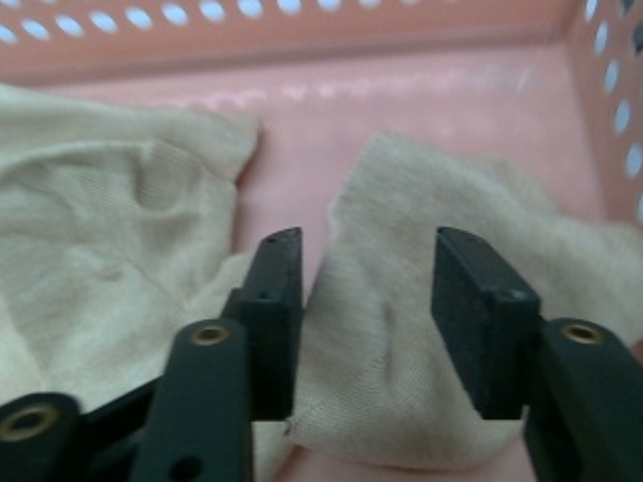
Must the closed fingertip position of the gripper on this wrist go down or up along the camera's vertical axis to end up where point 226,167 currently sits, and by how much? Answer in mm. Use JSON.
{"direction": "up", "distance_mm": 32}

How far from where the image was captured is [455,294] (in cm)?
8.6

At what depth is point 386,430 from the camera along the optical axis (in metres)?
0.103

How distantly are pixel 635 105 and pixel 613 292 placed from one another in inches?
2.35

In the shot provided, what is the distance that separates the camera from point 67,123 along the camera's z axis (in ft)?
0.453

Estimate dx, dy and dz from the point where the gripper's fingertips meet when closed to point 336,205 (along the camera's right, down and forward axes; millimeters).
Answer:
(-7, -18, 32)

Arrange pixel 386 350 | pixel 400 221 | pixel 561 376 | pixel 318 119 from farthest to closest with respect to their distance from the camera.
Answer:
1. pixel 318 119
2. pixel 400 221
3. pixel 386 350
4. pixel 561 376

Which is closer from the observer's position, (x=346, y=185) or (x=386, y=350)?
(x=386, y=350)

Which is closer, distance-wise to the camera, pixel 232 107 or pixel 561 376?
pixel 561 376

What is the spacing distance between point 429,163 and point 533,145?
40 mm

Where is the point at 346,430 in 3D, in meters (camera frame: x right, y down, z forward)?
(0.006, 0.045, 0.104)

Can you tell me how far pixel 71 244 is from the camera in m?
0.140

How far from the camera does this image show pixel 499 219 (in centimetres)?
12.7

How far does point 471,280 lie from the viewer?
0.078 metres

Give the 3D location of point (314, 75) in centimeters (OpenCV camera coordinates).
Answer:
(-0.3, -6.6, 17.5)

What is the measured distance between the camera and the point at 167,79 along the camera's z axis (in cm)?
18.6

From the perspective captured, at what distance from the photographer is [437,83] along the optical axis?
16.5cm

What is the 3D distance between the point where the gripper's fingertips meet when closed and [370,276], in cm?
1.6

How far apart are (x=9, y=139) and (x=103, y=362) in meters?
0.074

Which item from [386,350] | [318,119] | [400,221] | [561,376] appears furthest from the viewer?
[318,119]

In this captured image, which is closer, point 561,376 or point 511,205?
point 561,376

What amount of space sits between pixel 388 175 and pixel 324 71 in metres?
0.058

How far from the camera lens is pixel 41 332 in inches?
5.49

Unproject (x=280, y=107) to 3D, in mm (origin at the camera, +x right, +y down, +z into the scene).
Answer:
(-16, -53, 172)

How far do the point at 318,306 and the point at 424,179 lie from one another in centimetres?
5.6

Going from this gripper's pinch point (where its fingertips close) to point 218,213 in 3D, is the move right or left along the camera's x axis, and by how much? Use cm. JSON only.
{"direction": "left", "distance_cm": 4.7}

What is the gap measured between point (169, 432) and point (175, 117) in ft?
0.384
